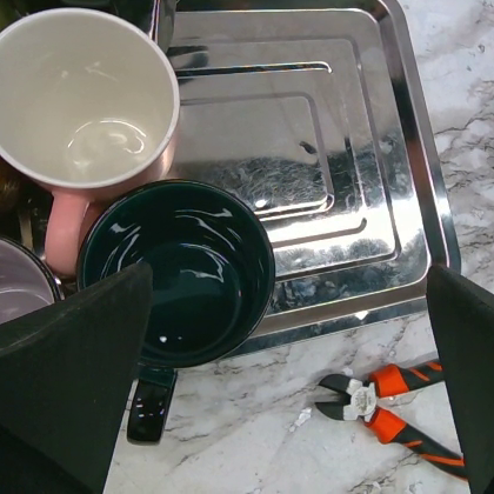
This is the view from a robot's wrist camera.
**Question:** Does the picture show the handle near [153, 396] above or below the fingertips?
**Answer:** below

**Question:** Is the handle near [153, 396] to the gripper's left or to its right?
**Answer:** left

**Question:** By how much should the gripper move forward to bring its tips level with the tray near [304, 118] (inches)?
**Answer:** 7.5

